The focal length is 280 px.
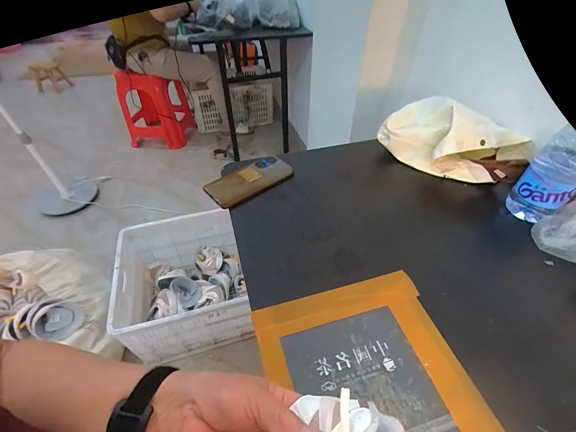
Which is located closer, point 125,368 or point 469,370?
point 125,368

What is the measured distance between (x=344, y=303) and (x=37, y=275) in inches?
42.86

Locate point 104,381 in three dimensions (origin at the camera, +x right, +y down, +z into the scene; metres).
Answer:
(-0.169, 0.152, 0.262)

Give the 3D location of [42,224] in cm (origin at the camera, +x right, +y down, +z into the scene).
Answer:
(-133.9, 4.8, 155.3)

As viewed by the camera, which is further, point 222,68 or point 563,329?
point 222,68

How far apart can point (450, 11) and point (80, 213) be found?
6.023 feet

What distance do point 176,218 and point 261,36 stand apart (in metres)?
0.999

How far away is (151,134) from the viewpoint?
6.362 feet

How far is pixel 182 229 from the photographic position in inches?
43.89

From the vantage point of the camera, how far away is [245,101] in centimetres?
208.1

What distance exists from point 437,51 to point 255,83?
4.446 ft

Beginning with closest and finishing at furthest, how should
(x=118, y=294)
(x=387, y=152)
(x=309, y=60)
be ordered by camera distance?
1. (x=387, y=152)
2. (x=118, y=294)
3. (x=309, y=60)

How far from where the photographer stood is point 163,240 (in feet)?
3.779

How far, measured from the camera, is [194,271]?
1247mm

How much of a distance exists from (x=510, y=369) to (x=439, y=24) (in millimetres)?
871

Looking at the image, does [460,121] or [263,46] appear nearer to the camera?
[460,121]

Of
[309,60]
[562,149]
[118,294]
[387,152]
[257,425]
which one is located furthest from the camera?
[309,60]

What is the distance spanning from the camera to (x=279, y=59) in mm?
1715

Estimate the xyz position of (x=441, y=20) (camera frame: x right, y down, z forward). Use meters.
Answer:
(0.426, -0.541, 0.789)

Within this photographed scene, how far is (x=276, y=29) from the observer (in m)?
1.423

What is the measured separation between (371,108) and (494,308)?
0.798 m

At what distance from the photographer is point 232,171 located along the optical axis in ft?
1.906

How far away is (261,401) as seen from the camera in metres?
0.235
